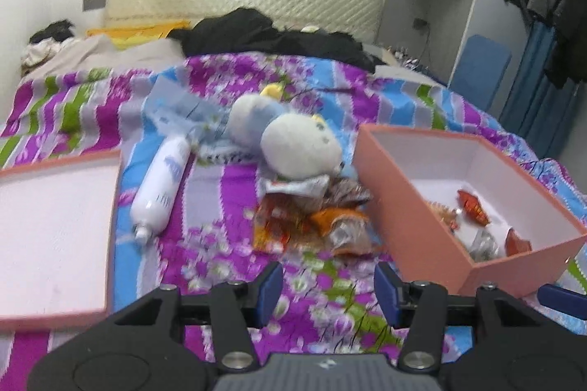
Estimate the plush toy's real width, not how big it looks in the image.
0.098 m
Pick the nearer of the plush toy and the white tube at column 154, row 199.
the white tube
How far does the camera sit from the box at column 415, row 234?
0.369 m
what's the real distance the plush toy at column 298, row 145 to the box at column 415, row 234
0.211 m
